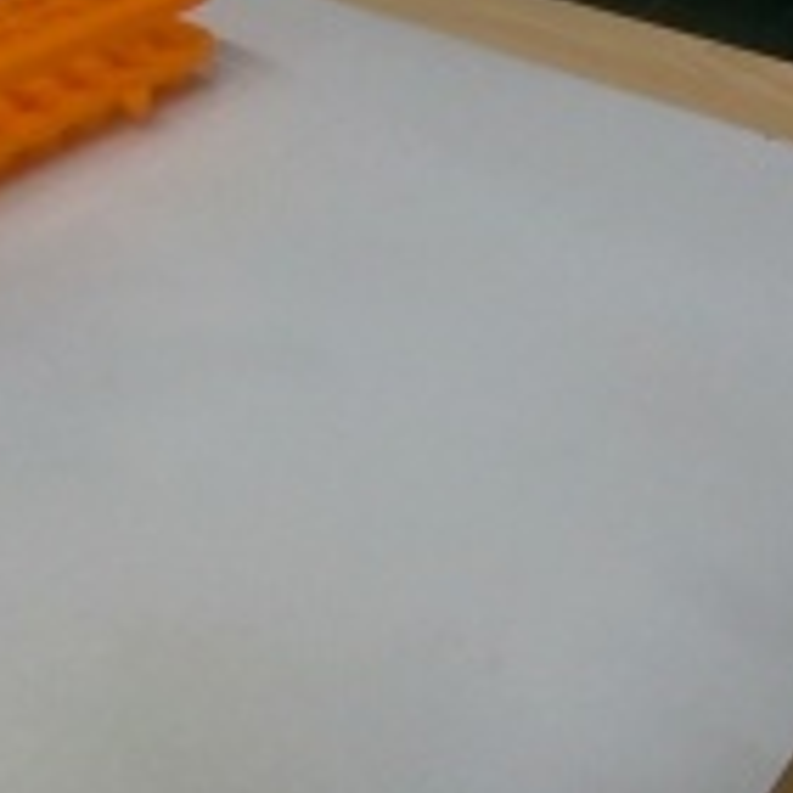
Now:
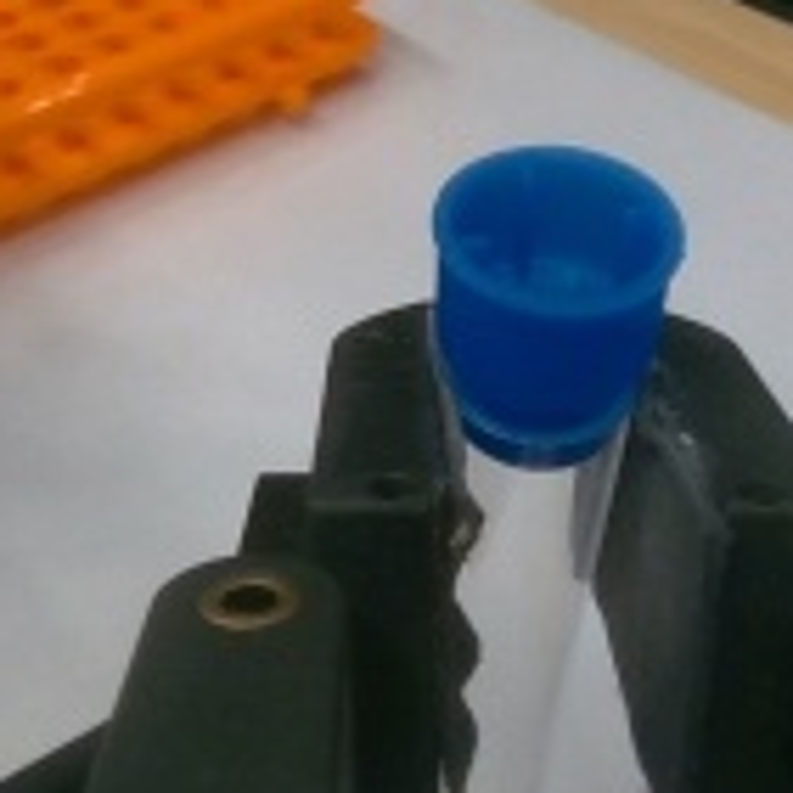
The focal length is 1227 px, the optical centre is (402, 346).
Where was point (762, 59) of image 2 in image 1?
[575, 40]
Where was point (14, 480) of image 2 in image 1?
out of view
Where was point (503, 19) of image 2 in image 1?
[333, 25]
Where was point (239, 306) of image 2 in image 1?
[93, 279]
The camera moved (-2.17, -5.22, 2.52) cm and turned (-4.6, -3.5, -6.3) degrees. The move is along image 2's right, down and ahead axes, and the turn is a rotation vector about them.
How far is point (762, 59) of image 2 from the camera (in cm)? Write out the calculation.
Match in image 1: (575, 40)
Lens distortion: small
With the camera's turn undone = (575, 40) rotated by (4.6, 3.5, 6.3) degrees = (696, -45)
Parallax in y = -45 - 59 = -104 px
Pixels from centre = -45 - 346 = -391 px
Depth = (focal length · move down - pixels from centre · move ahead) / parallax = (1227 · (-5.22) - (-391) · 2.52) / (-104) = (-6404.94 - (-985.32)) / (-104) = -5419.62 / (-104) = 52.1 cm
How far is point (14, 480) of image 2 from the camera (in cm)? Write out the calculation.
Match in image 1: out of view, so can't triangulate
Depth ≈ 33.3 cm
